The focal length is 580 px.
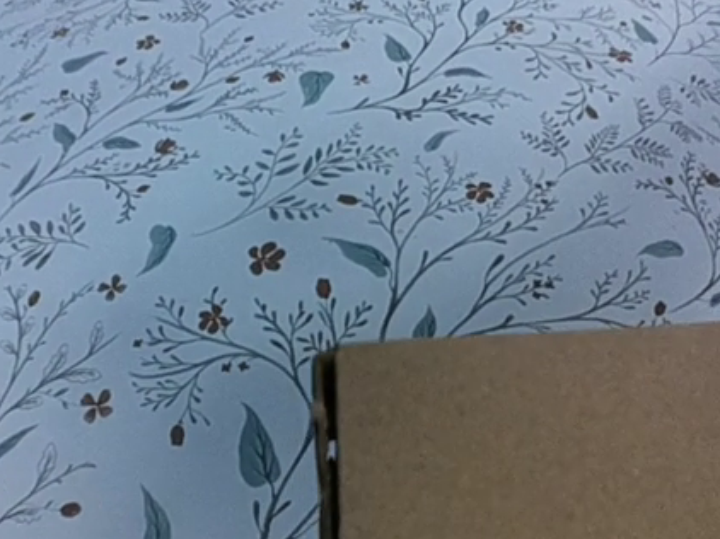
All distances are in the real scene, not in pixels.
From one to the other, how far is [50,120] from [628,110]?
0.342 meters

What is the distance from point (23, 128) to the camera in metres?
0.298

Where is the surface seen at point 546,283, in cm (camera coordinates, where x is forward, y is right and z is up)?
(24.2, 8.0, -0.6)

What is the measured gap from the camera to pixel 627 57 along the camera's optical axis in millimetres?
351

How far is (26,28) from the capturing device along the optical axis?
369 mm

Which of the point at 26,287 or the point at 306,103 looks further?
the point at 306,103

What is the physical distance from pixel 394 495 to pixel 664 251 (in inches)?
9.67

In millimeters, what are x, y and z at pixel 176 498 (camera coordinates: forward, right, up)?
(186, -64, -80)

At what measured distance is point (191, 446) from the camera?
0.647ft

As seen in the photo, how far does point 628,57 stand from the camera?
0.351m

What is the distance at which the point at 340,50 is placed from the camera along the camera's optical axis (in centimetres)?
33.8

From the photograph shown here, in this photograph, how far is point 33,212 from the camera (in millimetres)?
260

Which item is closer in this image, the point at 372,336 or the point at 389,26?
the point at 372,336

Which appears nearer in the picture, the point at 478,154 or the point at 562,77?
the point at 478,154

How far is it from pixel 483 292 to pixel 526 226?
0.044 m

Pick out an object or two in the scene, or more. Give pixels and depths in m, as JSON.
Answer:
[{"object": "leaf-and-flower patterned cloth", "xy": [142, 224], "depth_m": 0.256}]

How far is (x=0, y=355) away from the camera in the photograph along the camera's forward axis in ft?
0.703

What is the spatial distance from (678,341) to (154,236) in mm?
230
